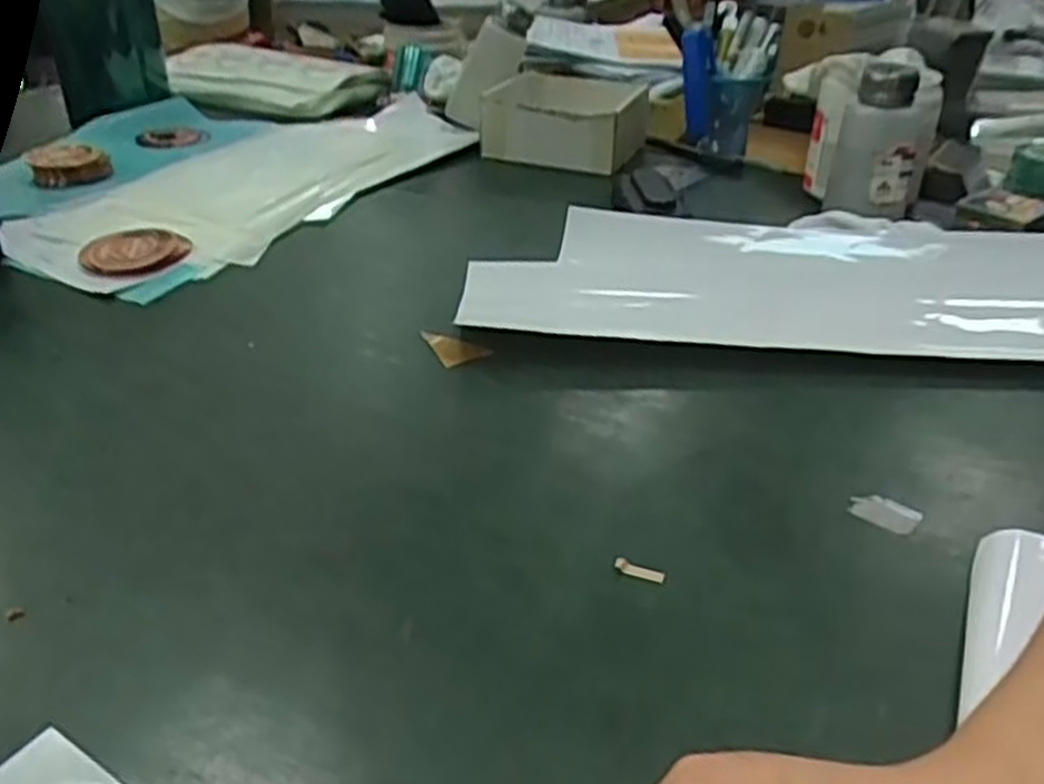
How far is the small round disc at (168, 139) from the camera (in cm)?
89.1
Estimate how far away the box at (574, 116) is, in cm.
87.7
